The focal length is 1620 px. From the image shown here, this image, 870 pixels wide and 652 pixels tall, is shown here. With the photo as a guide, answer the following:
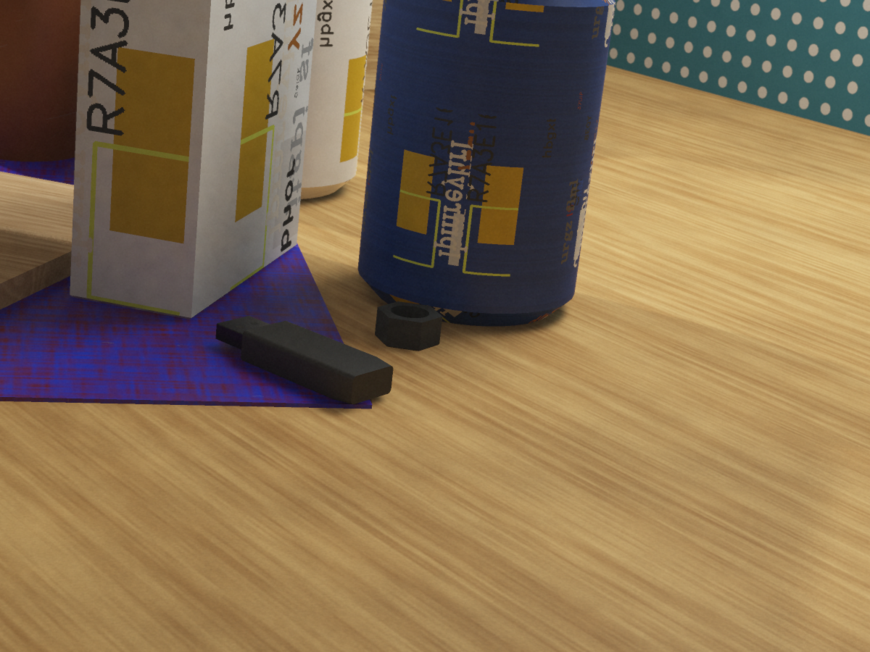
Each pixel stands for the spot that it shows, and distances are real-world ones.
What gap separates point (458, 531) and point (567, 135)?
15.6cm

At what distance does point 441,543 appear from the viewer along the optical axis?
33.5cm

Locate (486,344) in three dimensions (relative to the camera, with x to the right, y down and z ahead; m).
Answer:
(0.014, 0.005, 0.459)

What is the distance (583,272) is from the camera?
0.541m

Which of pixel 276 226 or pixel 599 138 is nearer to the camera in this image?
pixel 276 226

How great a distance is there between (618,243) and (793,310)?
80 millimetres

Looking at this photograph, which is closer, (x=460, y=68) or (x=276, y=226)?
(x=460, y=68)

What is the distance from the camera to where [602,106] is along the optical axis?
84.7 cm

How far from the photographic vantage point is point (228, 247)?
466 millimetres

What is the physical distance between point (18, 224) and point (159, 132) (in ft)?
0.266

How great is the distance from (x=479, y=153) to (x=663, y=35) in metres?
0.524

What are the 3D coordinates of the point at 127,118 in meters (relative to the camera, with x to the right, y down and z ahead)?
(-0.083, -0.056, 0.435)

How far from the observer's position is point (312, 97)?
22.47 inches

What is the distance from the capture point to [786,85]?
884 millimetres

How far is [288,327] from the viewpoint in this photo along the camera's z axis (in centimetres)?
42.5

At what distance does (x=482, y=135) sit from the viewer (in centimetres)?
45.0

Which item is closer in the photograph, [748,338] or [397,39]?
[397,39]
